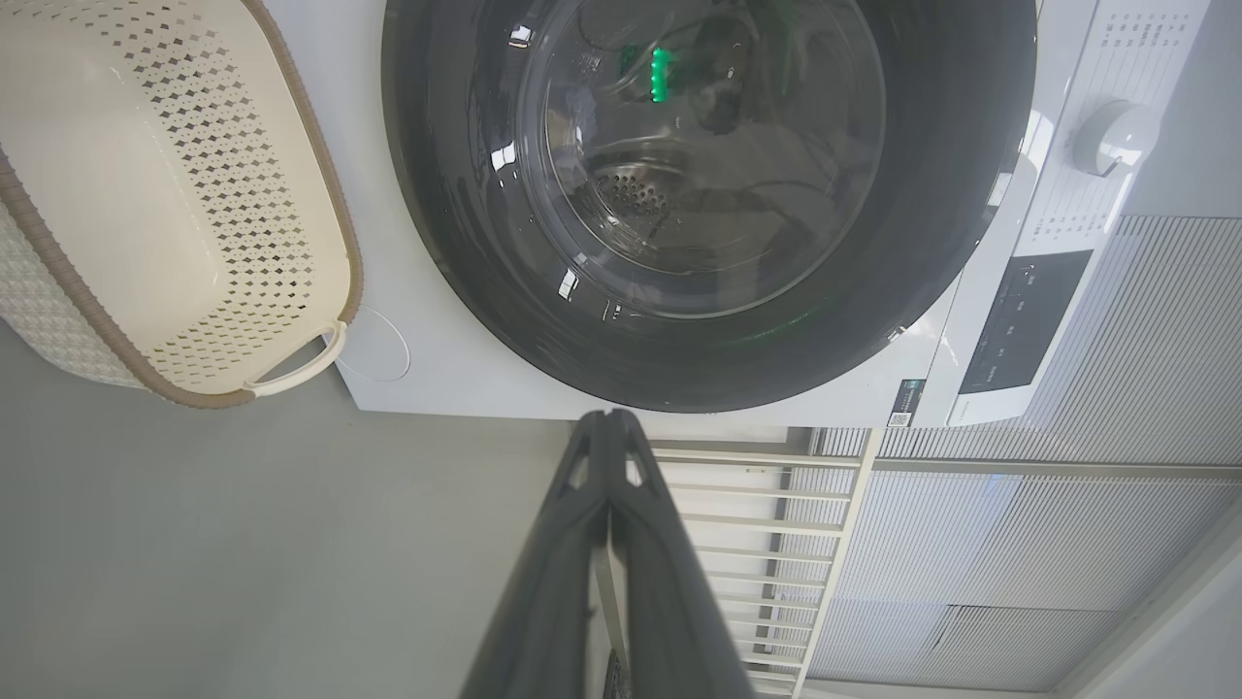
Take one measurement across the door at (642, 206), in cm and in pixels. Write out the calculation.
True size ~ 44.6 cm
Edge pixels: (408, 206), (987, 206)
Size in pixels = 987 - 408 = 579 px
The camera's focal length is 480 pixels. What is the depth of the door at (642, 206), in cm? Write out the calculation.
Depth = focal length * true size / size in pixels = 480 * 44.6 / 579 = 37.0 cm
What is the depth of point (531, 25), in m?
0.36
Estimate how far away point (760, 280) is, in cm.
42.8
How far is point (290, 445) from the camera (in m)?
0.52
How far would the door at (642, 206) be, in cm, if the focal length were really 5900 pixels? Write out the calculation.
Depth = focal length * true size / size in pixels = 5900 * 44.6 / 579 = 454.5 cm
